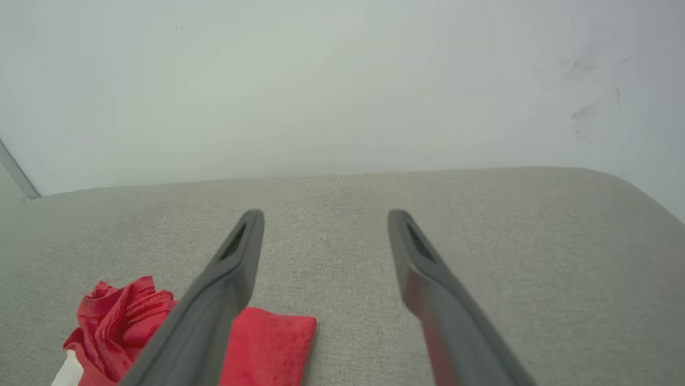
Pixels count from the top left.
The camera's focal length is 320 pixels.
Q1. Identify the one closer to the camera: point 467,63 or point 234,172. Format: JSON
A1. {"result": "point 467,63"}

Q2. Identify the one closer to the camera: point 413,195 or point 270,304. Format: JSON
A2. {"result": "point 270,304"}

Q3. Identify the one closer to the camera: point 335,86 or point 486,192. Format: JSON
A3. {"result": "point 486,192"}

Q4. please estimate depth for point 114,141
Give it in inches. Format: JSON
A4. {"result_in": 29.5}

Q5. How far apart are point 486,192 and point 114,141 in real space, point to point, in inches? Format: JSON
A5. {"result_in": 33.2}

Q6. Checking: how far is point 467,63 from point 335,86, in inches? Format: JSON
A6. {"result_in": 9.6}

